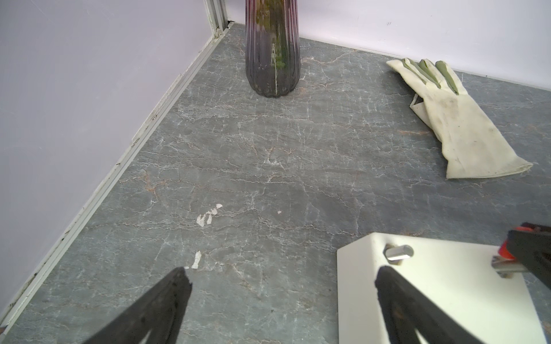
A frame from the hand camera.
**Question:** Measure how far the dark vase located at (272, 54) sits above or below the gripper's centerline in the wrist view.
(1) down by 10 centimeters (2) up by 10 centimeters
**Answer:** (2)

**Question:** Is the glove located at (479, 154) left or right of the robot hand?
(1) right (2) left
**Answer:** (1)

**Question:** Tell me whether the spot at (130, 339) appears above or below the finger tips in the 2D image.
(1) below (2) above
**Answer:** (1)

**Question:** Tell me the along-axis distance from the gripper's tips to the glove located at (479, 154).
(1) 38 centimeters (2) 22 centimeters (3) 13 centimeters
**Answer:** (2)

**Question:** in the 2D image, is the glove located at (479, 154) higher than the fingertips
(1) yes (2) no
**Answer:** (1)

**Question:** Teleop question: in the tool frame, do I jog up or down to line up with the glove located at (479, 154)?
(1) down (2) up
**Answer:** (1)

